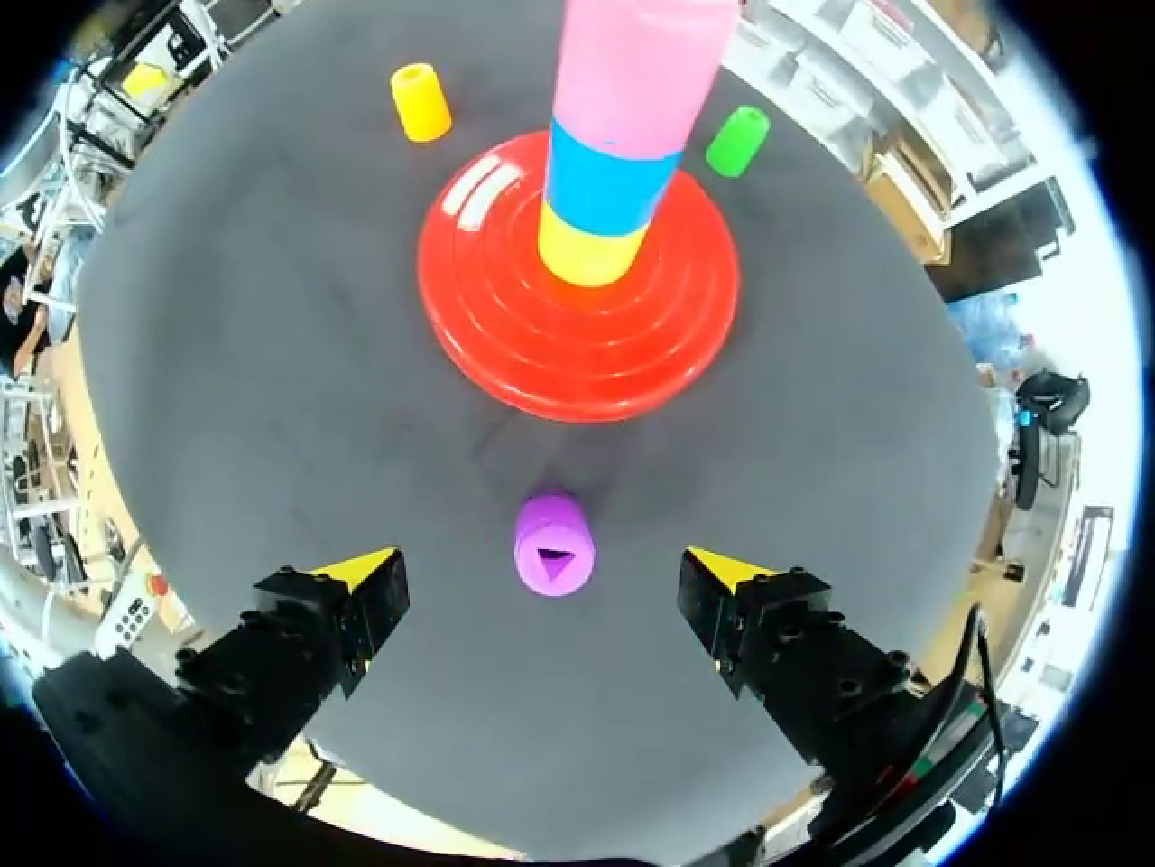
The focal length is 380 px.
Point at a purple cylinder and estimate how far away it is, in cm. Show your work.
Position in the image: (553, 544)
Edges: (515, 546), (592, 546)
Size in pixels = 592 - 515 = 77 px
Real size ≈ 2.9 cm
Distance from the camera = focal length · real size / size in pixels = 380 · 2.9 / 77 = 14.3 cm
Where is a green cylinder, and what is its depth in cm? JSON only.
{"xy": [737, 139], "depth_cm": 16.6}
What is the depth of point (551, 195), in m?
0.127
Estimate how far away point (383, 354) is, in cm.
19.0
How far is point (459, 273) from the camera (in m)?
0.169
